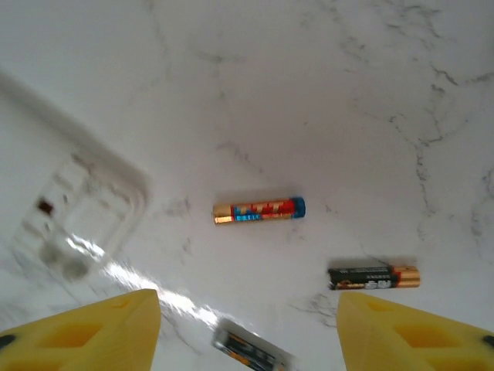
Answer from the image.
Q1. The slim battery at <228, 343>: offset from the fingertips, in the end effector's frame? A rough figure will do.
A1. 1 cm to the left / 6 cm down / 3 cm forward

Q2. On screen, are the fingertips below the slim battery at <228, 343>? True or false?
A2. false

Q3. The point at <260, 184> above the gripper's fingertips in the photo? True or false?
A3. true

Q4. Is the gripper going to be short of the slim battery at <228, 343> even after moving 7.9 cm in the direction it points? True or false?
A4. false

